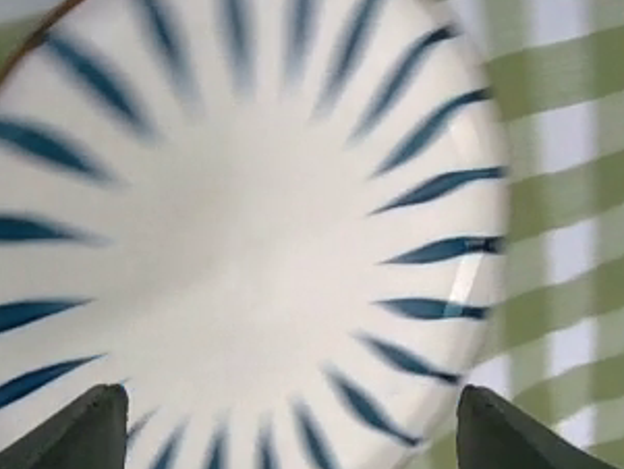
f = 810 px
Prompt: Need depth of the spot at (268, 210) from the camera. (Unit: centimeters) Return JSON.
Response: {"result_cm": 25.4}

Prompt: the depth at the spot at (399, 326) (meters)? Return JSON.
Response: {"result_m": 0.299}

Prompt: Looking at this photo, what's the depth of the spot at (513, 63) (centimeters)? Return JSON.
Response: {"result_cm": 30.5}

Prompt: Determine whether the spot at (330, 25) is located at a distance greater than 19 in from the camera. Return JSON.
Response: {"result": false}

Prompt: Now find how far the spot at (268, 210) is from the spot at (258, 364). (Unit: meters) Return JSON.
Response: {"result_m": 0.052}

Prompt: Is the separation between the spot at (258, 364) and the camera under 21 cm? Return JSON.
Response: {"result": false}

